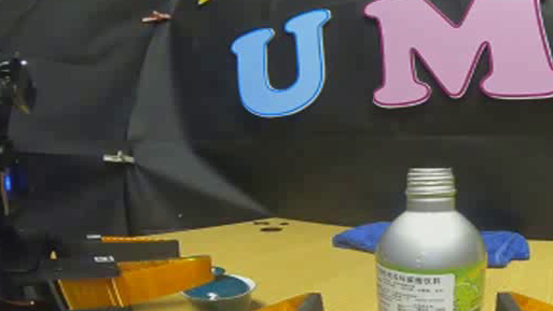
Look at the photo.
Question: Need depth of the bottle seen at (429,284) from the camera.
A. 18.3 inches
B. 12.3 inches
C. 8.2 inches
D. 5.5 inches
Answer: D

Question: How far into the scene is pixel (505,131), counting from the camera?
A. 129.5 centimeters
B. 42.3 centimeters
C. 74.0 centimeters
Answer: B

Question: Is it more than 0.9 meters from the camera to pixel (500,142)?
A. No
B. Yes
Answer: A

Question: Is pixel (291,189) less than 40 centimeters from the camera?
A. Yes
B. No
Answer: B

